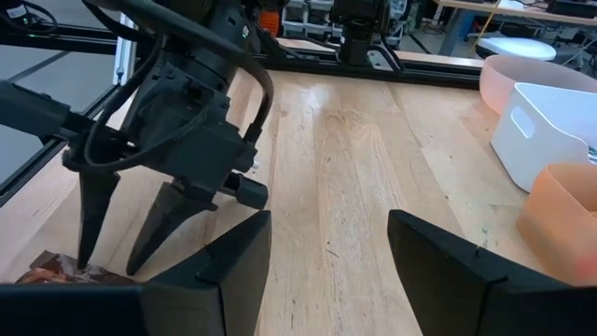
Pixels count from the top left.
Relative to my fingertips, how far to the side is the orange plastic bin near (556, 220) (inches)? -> 8 inches right
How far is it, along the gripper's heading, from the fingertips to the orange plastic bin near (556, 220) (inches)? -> 5 inches
